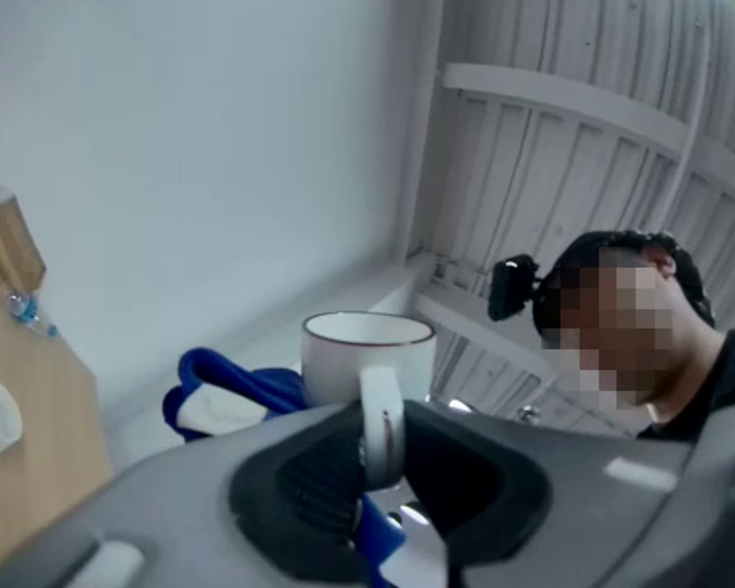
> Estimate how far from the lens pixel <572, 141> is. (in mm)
Roughly 994 millimetres.
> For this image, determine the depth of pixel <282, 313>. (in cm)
Close to 119.7 centimetres.
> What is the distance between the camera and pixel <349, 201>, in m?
1.187 metres or so.
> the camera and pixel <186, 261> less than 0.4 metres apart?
no
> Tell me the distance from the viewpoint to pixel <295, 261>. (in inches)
Close to 43.8 inches.
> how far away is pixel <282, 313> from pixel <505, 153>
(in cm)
About 165.8 centimetres, straight-line.
